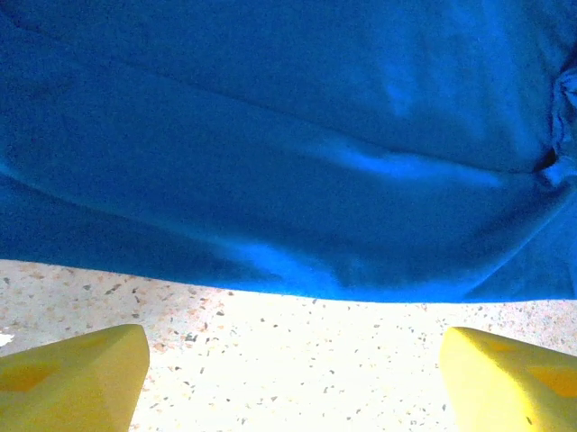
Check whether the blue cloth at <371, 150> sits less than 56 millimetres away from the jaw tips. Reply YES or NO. NO
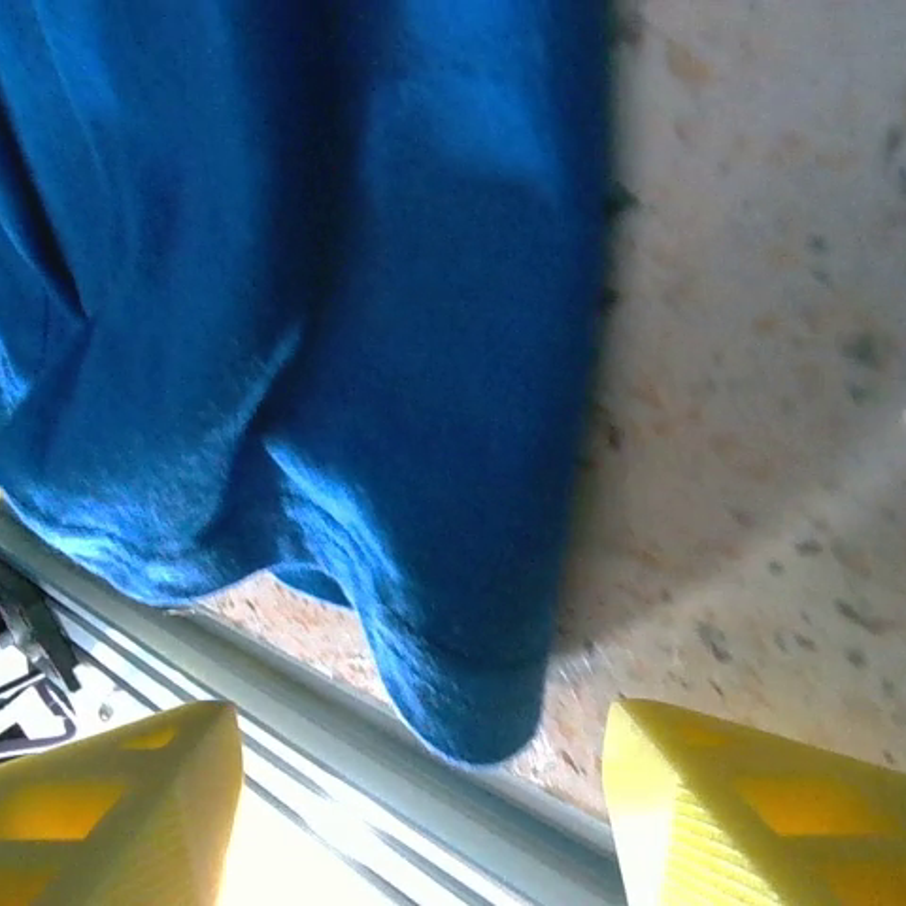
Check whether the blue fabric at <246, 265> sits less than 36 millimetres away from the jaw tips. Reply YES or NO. NO
